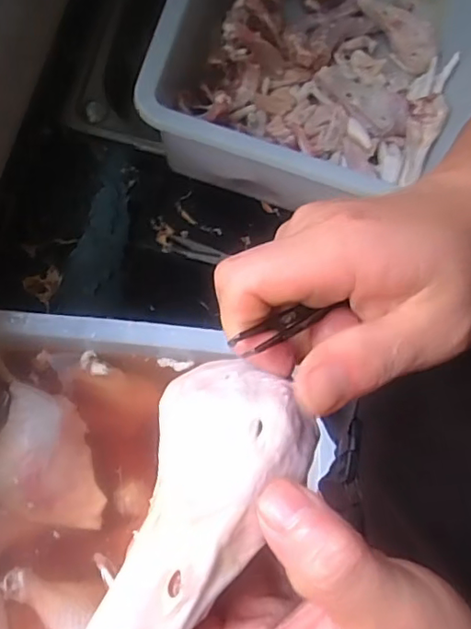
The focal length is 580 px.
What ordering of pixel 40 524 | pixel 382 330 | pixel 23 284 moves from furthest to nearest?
pixel 23 284, pixel 40 524, pixel 382 330

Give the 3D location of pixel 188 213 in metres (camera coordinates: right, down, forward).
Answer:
(-0.060, -0.122, 0.694)

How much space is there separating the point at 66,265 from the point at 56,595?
0.348 metres

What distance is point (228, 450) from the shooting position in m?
0.186

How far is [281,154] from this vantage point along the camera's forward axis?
0.562 meters

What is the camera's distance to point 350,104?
2.283 feet

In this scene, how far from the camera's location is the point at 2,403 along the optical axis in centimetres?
49.0

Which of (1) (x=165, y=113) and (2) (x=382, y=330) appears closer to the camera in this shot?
(2) (x=382, y=330)

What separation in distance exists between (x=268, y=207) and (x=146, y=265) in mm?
164

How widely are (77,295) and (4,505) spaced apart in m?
0.260

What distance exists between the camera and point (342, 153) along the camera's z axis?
70.8cm

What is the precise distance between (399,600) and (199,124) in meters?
0.478

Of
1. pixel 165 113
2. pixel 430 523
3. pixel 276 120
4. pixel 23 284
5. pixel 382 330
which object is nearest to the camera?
pixel 382 330

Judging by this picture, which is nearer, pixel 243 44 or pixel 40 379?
pixel 40 379

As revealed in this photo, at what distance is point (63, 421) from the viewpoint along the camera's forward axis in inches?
19.74

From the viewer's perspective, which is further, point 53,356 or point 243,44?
point 243,44

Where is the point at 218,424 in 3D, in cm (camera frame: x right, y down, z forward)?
(-0.7, 3.7, 19.3)

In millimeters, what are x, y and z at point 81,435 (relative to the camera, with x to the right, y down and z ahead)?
(-141, 109, 508)

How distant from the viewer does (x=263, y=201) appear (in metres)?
0.704

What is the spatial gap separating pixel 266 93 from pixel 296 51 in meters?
0.061

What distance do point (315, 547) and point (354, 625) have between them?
0.086 ft

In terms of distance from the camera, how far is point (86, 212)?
673 mm

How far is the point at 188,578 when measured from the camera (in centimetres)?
16.6
